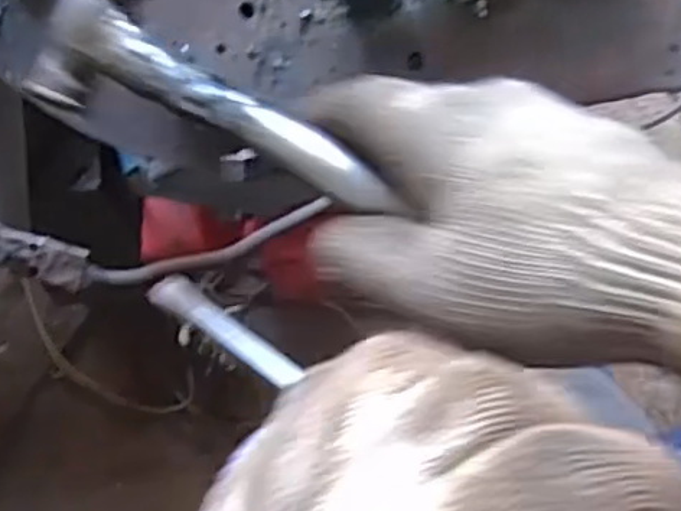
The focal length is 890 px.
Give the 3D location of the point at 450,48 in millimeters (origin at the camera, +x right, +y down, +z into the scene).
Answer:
(47, -89, 377)

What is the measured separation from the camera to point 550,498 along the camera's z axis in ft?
0.512

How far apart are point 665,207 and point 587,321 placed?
0.038 metres

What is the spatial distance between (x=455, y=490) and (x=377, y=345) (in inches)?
1.86

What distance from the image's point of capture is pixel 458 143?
26.2cm

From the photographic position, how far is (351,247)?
0.955ft

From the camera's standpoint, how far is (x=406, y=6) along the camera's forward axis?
377mm

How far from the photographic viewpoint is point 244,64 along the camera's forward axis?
15.61 inches

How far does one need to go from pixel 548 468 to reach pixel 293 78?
267 mm

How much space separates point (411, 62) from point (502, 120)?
12.2 cm

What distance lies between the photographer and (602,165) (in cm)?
25.7

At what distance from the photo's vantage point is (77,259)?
0.424 m

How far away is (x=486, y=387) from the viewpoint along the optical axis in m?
0.181

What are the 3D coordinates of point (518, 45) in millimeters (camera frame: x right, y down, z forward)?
(75, -89, 371)

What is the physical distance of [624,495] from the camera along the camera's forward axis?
0.526 feet

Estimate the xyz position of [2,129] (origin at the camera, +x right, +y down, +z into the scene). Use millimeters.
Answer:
(-183, -69, 476)
